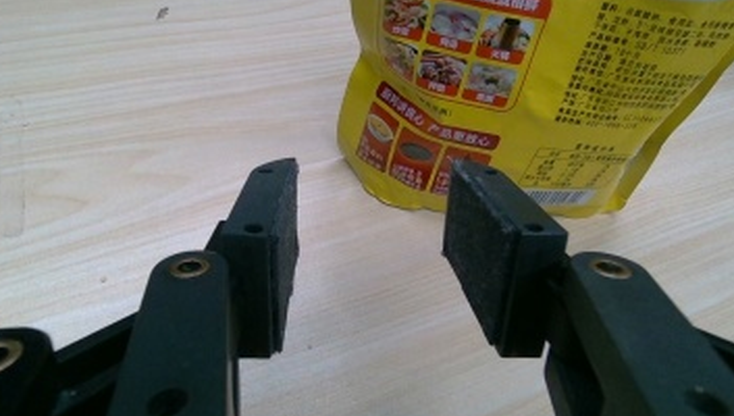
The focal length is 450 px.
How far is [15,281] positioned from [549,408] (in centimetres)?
19.0

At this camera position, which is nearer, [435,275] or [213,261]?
[213,261]

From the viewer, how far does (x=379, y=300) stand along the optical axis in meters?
0.170

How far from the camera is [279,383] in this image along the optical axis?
0.146m

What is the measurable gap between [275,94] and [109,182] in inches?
3.67

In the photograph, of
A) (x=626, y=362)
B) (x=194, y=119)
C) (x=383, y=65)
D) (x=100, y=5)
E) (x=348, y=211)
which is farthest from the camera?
(x=100, y=5)

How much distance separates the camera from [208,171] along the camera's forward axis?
197 millimetres

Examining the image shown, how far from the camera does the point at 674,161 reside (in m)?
0.244

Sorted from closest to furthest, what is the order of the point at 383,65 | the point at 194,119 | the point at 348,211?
the point at 383,65
the point at 348,211
the point at 194,119

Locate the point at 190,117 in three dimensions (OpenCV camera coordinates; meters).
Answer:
(-0.087, -0.045, 0.217)

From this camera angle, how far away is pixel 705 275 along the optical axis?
198 mm

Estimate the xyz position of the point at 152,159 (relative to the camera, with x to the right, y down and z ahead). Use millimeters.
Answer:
(-97, -22, 197)

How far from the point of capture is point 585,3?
13.2cm

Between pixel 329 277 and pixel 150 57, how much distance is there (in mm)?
169

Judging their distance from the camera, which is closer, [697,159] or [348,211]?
[348,211]

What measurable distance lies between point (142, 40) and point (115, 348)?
0.237m

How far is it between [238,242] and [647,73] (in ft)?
0.441

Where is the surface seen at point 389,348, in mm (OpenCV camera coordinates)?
(8, 49, 159)

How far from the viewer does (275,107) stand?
23.0cm

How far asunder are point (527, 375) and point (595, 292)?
0.103 m

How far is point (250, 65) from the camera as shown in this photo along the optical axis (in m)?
0.249

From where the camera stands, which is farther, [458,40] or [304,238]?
[304,238]

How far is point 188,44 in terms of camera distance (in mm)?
255
